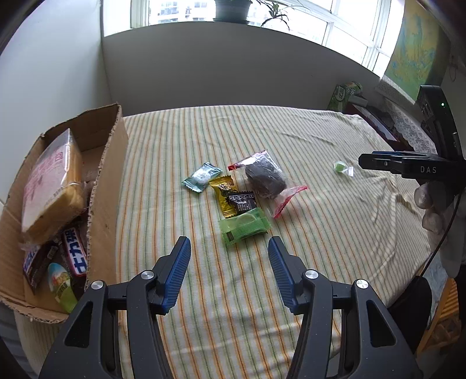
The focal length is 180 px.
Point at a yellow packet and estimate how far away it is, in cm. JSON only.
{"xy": [222, 184], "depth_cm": 19.1}
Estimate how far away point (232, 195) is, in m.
0.183
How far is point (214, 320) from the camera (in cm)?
11.4
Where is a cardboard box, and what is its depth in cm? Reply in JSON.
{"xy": [99, 132], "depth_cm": 20.5}
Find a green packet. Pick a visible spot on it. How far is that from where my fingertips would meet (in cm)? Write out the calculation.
Where the fingertips would meet: pixel (229, 240), depth ≈ 13.1 cm
Green packet: pixel (251, 223), depth ≈ 16.4 cm
Ahead = object depth − fingertip depth = 16.4 − 13.1 = 3.3 cm
Right of the fingertips ≈ 2.1 cm
Down from the fingertips ≈ -0.7 cm
Distance = √(ahead² + right² + down²) = √(3.3² + 2.1² + (-0.7)²) = 4.0 cm
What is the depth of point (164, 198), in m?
0.181
